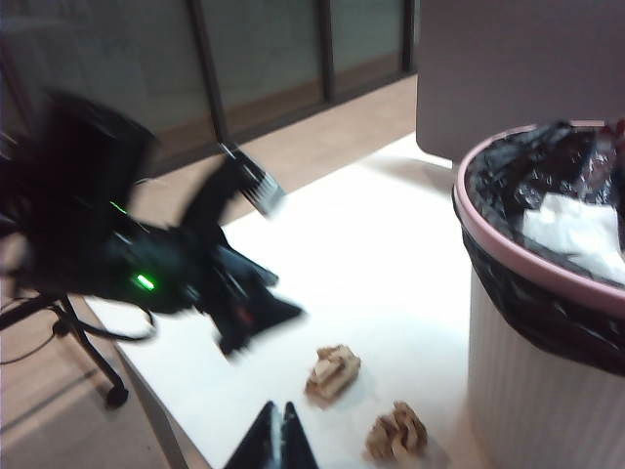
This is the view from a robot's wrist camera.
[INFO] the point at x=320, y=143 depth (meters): 3.14
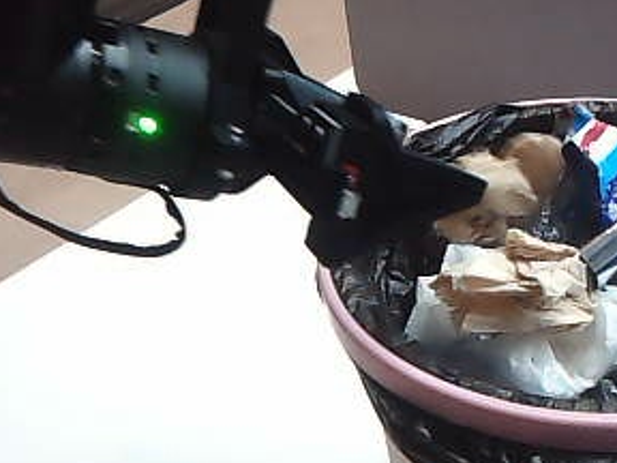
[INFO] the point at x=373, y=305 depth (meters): 0.41
